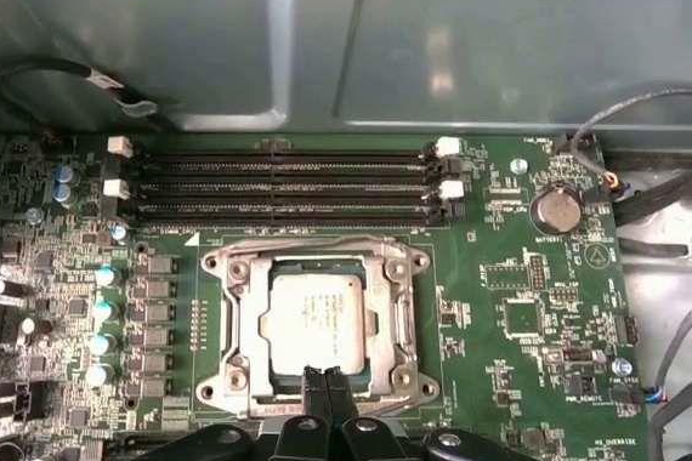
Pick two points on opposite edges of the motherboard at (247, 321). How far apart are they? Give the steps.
Real size ≈ 28.1 cm
Endpoints: (5, 323), (634, 319)
Size in the image = √((634 − 5)² + (323 − 319)²) = 629 px
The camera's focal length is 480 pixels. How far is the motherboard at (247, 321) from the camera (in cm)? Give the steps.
Depth = focal length × real size ÷ size in the image = 480 × 28.1 ÷ 629 = 21.4 cm
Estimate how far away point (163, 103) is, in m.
0.218
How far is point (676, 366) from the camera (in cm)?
23.0
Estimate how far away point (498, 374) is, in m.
0.211
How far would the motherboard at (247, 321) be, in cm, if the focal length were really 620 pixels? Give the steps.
Depth = focal length × real size ÷ size in the image = 620 × 28.1 ÷ 629 = 27.7 cm
